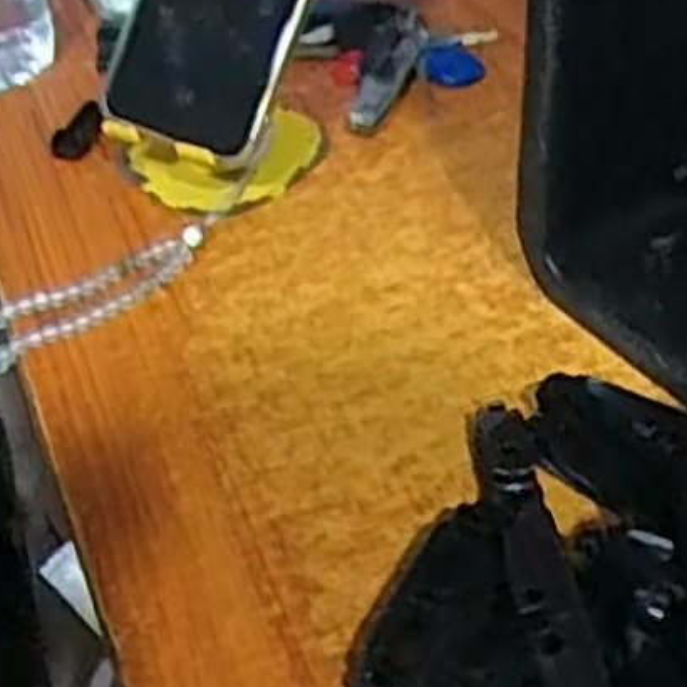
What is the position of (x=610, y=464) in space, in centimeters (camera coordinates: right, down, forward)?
(8.8, 4.0, 40.6)

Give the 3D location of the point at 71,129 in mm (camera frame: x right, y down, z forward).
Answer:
(-136, -107, 585)

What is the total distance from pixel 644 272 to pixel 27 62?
36.1 cm

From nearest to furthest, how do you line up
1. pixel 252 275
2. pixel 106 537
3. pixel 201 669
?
pixel 201 669
pixel 106 537
pixel 252 275

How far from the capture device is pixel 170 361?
480 millimetres

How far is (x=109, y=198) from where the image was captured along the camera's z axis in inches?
22.40

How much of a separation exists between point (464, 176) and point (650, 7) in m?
0.128

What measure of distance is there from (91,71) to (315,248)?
19.5 cm

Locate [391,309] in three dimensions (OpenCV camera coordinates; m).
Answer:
(0.019, -0.014, 0.495)

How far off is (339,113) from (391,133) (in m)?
0.034

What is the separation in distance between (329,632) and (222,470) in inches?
3.14

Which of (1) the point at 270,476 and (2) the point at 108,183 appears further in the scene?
(2) the point at 108,183

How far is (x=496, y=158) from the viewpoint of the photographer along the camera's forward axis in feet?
1.845

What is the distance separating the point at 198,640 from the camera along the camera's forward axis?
39.0cm

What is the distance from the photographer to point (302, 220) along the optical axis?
1.774 feet

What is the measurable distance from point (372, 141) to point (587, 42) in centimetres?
15.4

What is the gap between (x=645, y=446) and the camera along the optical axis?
15.94 inches

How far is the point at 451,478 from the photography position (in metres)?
0.431

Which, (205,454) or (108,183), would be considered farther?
(108,183)

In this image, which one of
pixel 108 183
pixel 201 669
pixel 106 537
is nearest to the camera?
pixel 201 669

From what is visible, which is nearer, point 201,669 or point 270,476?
point 201,669

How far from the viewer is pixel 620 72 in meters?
0.460

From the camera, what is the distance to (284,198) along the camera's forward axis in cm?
54.9
